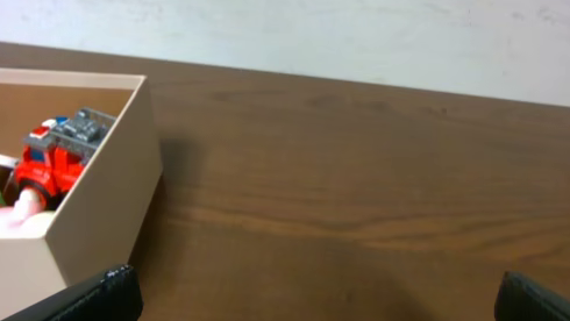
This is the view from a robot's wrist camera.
Operator: Tell me the distance from the camera to pixel 229,155. I need it in inches. Format: JSON
Robot: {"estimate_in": 16.7}
Operator: Tell me the distance from the camera to pixel 283,129. I need it in inches. Format: JSON
Robot: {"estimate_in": 18.7}
Operator: Tell me the distance from the camera to pixel 341,31. I need it in inches. Format: JSON
Robot: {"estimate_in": 21.9}
Operator: Tell me the distance from the camera to pixel 484,59. I need it in inches. Format: JSON
Robot: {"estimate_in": 21.8}
Operator: Tell me the distance from the camera to pixel 43,249. I need it in inches. Format: JSON
Robot: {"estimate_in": 7.2}
Operator: Tell me the distance from the camera to pixel 297,284. I need it in inches. Format: JSON
Robot: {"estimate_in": 11.4}
